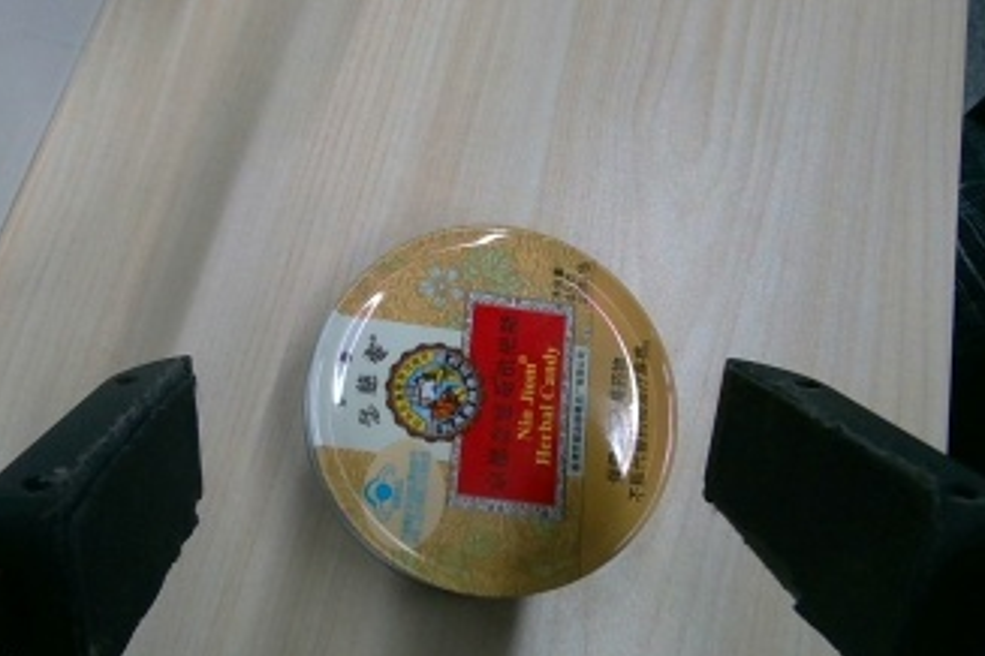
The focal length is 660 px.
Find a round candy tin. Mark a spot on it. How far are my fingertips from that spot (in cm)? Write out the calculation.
Where the fingertips would meet: pixel (453, 395), depth ≈ 11.4 cm
Round candy tin: pixel (489, 407), depth ≈ 12.1 cm
Ahead = object depth - fingertip depth = 12.1 - 11.4 = 0.7 cm
Right of the fingertips ≈ 0.7 cm
Down from the fingertips ≈ 0.3 cm
Distance = √(ahead² + right² + down²) = √(0.7² + 0.7² + 0.3²) = 1.0 cm
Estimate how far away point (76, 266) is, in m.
0.147
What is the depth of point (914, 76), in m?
0.173
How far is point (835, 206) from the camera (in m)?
0.163
